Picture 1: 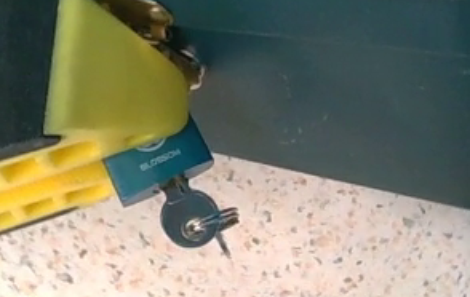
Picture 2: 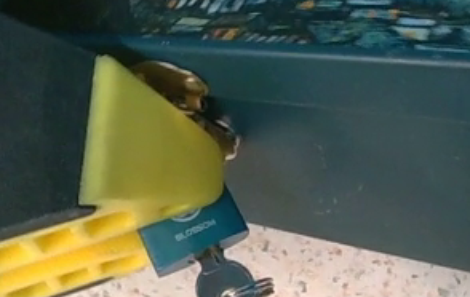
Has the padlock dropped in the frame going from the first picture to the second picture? Yes.
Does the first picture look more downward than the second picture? Yes.
